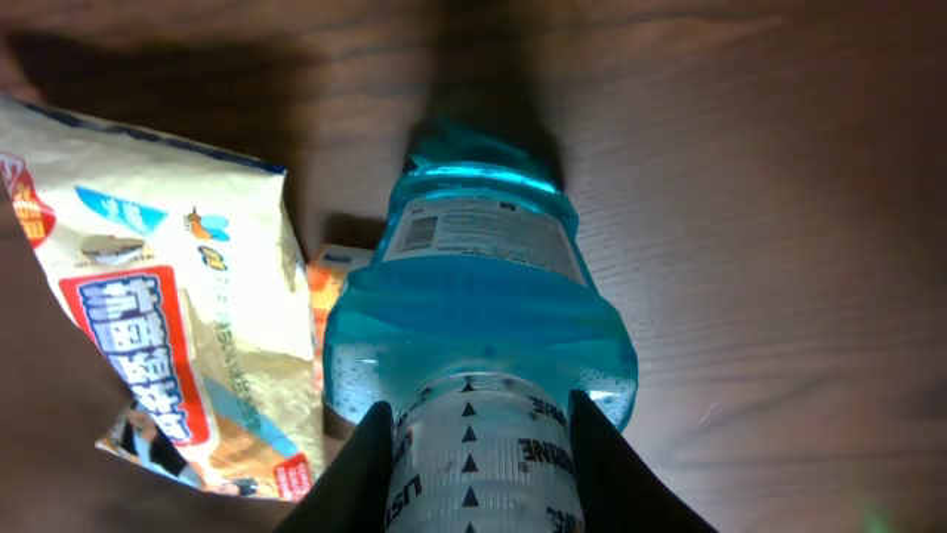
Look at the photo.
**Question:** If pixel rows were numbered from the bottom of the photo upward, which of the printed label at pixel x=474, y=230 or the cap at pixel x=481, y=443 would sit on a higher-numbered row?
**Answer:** the printed label

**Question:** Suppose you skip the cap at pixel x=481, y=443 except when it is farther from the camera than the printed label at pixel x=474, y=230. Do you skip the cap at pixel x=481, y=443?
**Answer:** yes

